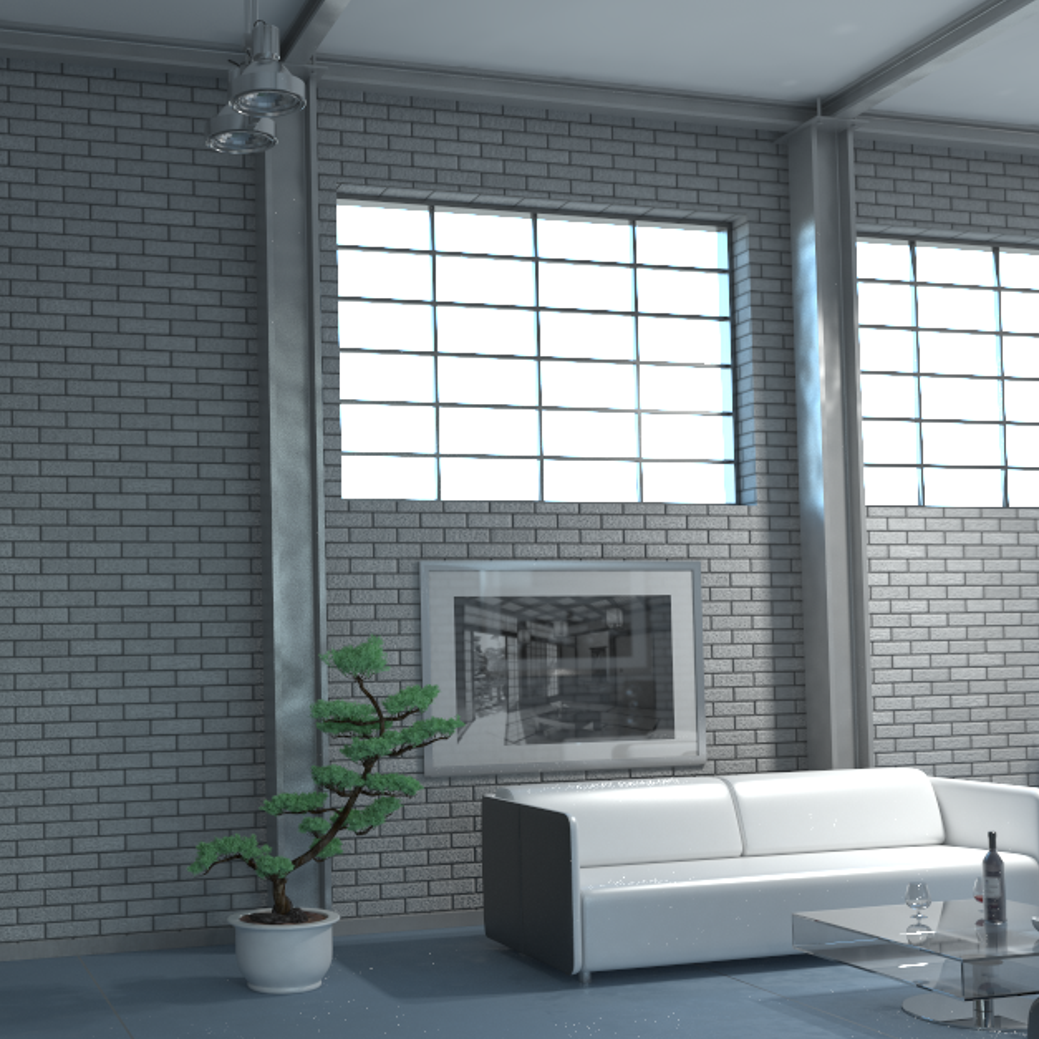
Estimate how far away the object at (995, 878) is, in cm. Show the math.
Edges: (990, 831), (995, 924)
Actual span: about 32.9 cm
Span in pixels = sqrt((995 - 990)^2 + (924 - 831)^2) = 93 px
Focal length: about 1470 px
Depth = focal length * actual span / span in pixels = 1470 * 32.9 / 93 = 520.0 cm
